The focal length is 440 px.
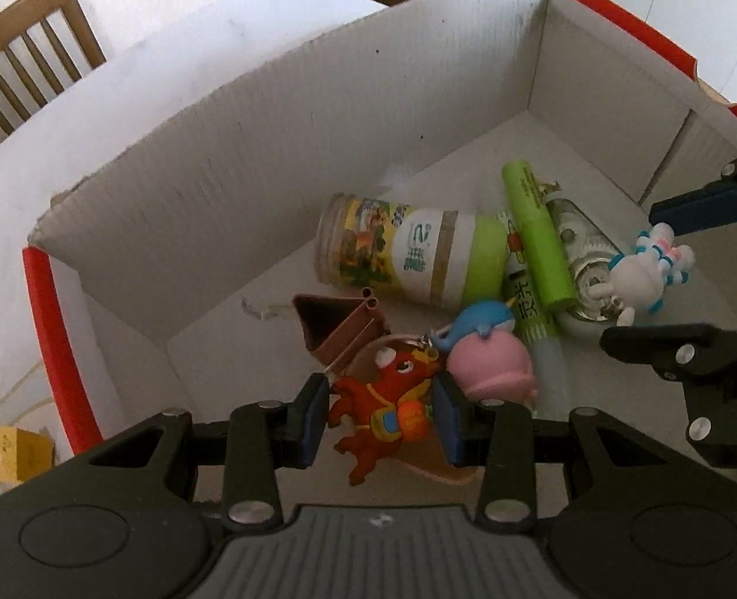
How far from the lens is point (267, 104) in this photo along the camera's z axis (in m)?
0.153

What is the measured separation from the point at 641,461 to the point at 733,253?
17.8cm

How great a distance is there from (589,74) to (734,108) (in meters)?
0.087

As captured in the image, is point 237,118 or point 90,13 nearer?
point 237,118

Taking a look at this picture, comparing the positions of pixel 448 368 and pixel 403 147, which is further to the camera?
pixel 403 147

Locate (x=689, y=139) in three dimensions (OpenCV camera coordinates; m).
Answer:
(0.157, -0.077, 0.160)

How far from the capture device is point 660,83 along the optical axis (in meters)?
0.155

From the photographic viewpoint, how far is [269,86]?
14.7cm

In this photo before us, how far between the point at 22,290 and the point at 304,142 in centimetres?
24.2

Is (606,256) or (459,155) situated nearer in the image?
(606,256)

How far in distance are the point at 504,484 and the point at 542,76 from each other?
0.246m

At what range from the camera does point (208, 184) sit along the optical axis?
16.3 centimetres

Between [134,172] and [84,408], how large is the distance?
8.4 centimetres

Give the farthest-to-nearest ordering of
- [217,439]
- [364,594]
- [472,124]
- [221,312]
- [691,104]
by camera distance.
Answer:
[472,124] > [221,312] > [691,104] > [217,439] > [364,594]

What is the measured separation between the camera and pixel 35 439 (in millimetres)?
182

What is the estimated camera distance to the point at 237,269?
0.210 metres

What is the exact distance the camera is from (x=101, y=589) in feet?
0.126

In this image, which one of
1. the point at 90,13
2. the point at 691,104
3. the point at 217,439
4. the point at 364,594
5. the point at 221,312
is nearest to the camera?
the point at 364,594

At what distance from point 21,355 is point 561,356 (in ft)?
1.058

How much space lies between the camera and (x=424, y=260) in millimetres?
174

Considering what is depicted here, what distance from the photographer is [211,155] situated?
0.153 meters

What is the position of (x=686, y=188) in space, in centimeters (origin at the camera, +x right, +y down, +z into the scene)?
(16.8, -5.7, 18.0)

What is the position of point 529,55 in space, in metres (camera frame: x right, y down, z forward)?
(0.094, -0.142, 0.214)
